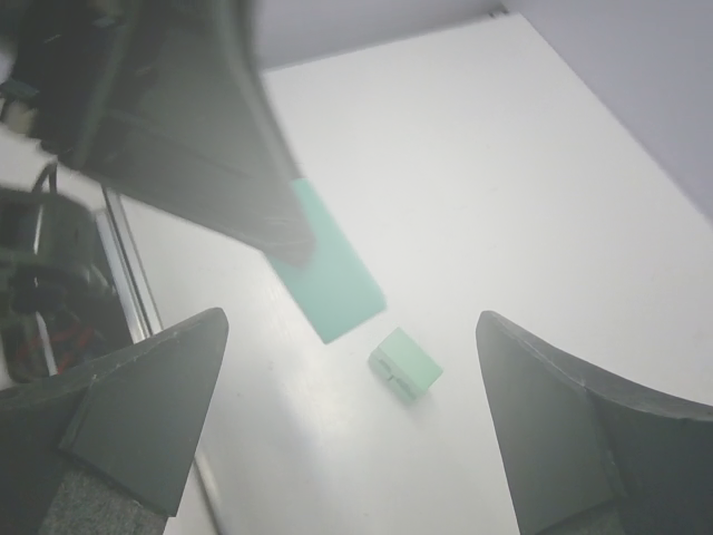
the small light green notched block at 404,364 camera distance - 399 mm
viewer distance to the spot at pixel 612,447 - 67 mm
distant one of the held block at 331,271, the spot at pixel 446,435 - the spot at pixel 446,435
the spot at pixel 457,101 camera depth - 640 mm
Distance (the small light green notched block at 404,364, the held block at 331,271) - 245 mm
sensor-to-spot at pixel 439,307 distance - 492 mm
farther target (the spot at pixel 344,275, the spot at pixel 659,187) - the spot at pixel 659,187
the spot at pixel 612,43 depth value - 634 mm
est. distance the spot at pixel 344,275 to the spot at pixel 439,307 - 332 mm
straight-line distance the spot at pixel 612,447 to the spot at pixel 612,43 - 742 mm
